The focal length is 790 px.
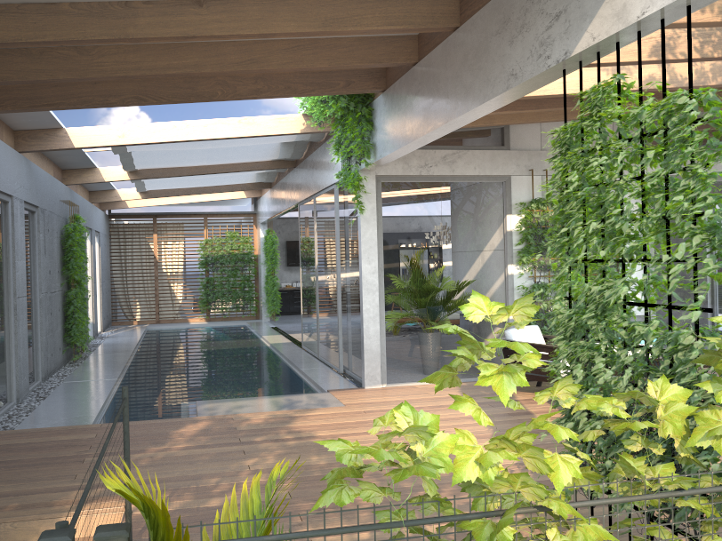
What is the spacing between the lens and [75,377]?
11.6 metres

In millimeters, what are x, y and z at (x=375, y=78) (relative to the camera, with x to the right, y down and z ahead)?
(158, -2057, 8423)

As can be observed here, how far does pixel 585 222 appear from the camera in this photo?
4525 millimetres

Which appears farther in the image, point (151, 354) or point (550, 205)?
point (151, 354)

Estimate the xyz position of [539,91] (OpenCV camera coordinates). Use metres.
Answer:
(1.79, -1.79, 7.87)

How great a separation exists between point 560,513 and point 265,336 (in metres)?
15.6

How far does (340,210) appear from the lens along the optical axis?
37.6 feet

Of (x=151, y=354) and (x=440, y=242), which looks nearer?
(x=440, y=242)

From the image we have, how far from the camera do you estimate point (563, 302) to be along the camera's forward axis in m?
4.82

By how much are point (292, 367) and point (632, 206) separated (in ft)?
30.6

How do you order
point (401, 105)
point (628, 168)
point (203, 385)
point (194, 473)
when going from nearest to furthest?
1. point (628, 168)
2. point (194, 473)
3. point (401, 105)
4. point (203, 385)

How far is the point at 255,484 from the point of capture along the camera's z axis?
2.39 m

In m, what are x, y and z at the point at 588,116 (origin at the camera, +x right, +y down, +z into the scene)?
(1.26, -0.85, 4.34)

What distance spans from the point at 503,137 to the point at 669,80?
2456 mm

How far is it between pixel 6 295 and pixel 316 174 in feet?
17.1

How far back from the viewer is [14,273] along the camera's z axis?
31.1 feet

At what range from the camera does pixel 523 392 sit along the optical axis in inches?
362

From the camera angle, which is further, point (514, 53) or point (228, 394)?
point (228, 394)

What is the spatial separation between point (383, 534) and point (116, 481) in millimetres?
2916

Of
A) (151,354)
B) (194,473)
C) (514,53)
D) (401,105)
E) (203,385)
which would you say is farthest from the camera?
(151,354)

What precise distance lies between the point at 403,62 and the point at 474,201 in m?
3.25

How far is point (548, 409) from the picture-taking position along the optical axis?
8.14 meters

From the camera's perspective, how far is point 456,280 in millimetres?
10105
